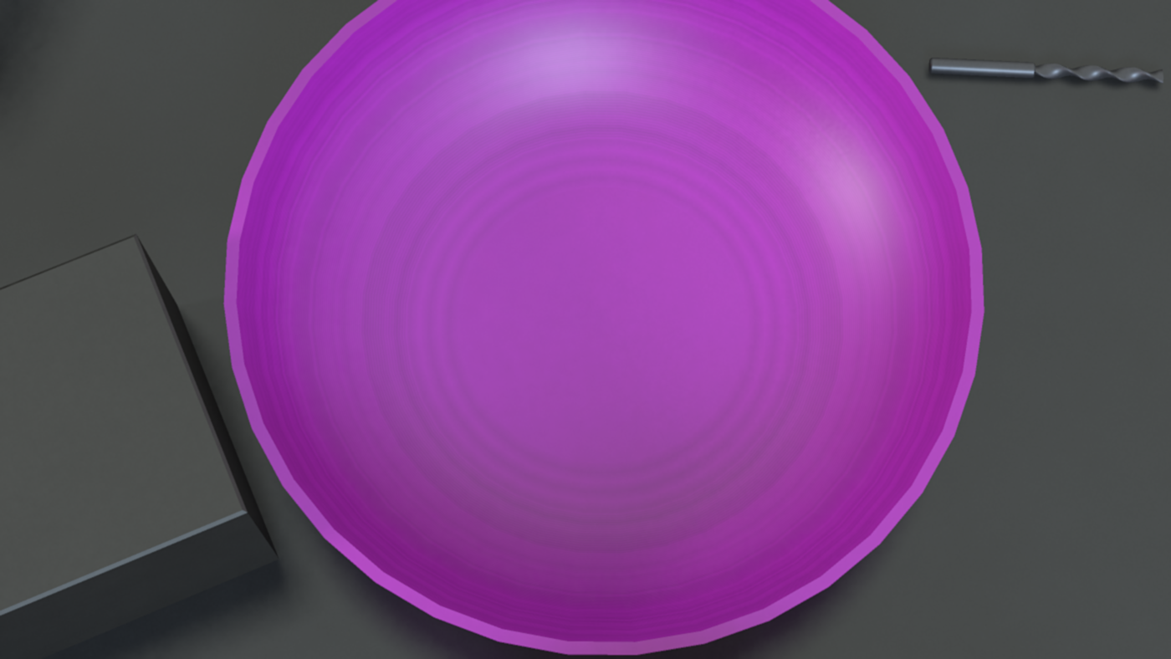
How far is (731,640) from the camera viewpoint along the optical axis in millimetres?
584

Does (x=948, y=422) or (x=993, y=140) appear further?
(x=993, y=140)

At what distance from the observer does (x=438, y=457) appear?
58.9cm

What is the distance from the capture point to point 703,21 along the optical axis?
602 millimetres

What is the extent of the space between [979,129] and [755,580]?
14.6cm

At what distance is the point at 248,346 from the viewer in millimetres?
561

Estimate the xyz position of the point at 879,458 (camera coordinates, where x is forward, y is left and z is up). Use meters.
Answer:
(0.571, -0.073, -0.032)

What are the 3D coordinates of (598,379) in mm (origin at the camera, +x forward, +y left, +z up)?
(598, -3, -13)

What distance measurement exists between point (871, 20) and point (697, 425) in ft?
0.41

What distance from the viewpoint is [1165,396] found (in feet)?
1.98

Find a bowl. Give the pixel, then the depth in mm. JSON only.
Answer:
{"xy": [604, 309], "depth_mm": 604}

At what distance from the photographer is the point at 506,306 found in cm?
60.4

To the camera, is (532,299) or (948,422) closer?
(948,422)

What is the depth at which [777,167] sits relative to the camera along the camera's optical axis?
0.61m

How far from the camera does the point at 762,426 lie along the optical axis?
0.59m

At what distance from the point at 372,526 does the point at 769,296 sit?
122 mm
